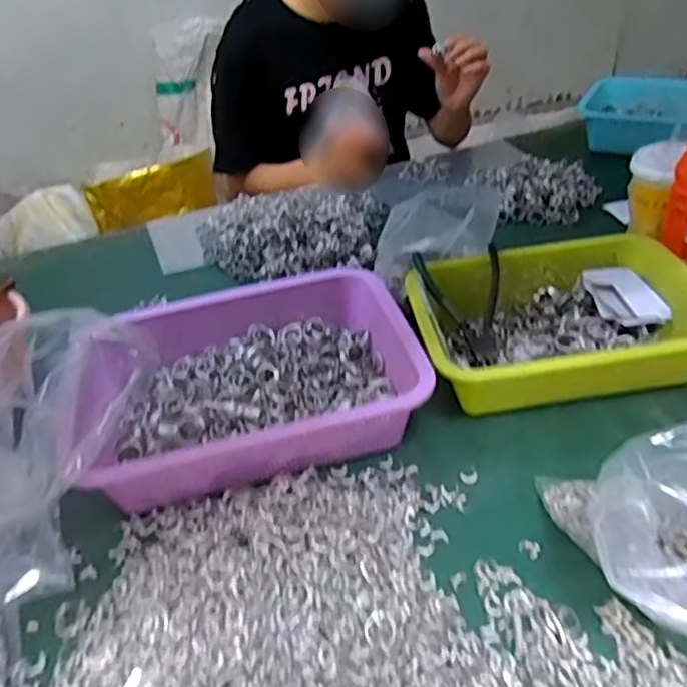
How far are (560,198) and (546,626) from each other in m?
0.636

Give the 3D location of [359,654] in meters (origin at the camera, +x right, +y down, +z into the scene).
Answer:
(0.010, 0.197, 0.407)

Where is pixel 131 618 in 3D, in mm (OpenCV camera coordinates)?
(-147, 190, 445)

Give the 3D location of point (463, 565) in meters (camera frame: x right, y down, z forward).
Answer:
(0.087, 0.162, 0.469)

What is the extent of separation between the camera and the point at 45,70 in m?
1.623

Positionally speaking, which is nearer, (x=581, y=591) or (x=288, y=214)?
(x=581, y=591)

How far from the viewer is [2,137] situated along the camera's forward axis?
169.8 cm

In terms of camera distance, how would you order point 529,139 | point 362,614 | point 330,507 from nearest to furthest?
point 362,614
point 330,507
point 529,139

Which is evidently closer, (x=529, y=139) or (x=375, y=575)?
(x=375, y=575)

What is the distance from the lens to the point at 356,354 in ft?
2.058

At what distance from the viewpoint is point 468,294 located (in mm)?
674

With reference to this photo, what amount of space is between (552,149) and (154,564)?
0.922m

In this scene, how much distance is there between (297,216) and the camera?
82.2 centimetres

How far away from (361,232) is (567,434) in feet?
1.246

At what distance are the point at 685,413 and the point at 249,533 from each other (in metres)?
0.395

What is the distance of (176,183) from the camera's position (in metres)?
1.481

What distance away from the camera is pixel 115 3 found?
59.21 inches

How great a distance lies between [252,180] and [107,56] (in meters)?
0.730

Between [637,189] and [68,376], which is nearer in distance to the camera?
[68,376]

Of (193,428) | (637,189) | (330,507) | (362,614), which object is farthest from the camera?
(637,189)

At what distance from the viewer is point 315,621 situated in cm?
43.6

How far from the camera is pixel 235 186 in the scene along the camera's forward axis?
3.853 feet

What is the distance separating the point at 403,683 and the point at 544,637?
0.330 ft
